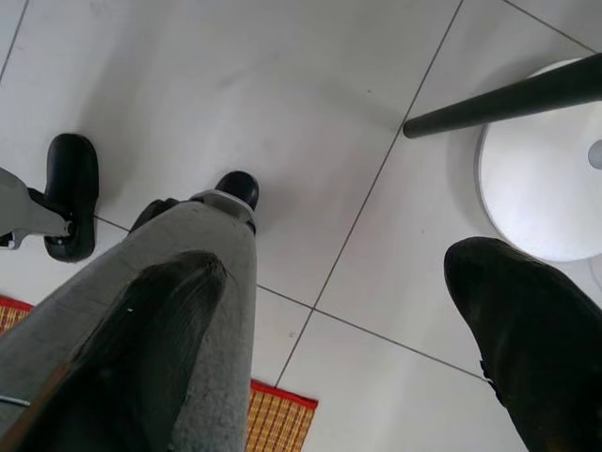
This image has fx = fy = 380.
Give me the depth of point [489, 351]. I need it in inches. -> about 3.2 inches
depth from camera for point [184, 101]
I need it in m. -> about 0.580 metres
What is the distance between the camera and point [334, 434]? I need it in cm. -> about 66.7 centimetres
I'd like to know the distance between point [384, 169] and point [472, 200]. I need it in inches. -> about 6.2 inches
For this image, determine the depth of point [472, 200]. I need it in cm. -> about 62.6 centimetres
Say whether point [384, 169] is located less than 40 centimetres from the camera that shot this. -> no
